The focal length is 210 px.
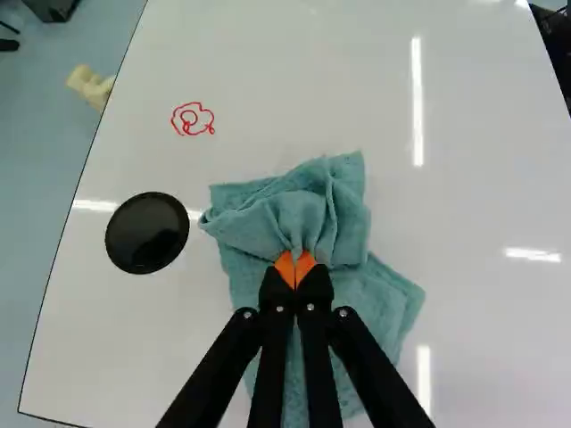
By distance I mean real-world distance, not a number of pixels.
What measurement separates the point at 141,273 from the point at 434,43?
46.7 centimetres

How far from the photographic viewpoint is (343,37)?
290mm

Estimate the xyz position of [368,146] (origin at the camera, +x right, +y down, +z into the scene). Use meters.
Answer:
(0.086, -0.089, 0.249)

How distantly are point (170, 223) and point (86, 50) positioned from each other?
6.338 feet

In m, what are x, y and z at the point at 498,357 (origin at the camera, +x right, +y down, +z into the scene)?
(0.191, 0.126, 0.193)

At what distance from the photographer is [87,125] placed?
1141 mm

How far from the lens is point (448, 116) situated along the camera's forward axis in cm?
25.8

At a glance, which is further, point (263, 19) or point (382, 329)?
point (263, 19)

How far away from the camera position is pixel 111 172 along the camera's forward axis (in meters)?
0.245

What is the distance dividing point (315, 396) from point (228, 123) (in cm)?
27.2

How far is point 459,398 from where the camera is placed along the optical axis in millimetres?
186

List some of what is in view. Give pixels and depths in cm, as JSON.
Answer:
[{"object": "black round cover", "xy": [147, 233], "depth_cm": 22.6}, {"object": "white table", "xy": [268, 80], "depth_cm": 27.3}, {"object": "green towel", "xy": [308, 223], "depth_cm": 16.5}]

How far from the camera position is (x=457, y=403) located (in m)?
0.185

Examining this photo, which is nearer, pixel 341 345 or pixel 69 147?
pixel 341 345

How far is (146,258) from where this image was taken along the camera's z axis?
8.65 inches

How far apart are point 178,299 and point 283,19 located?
391mm

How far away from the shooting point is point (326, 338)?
110mm
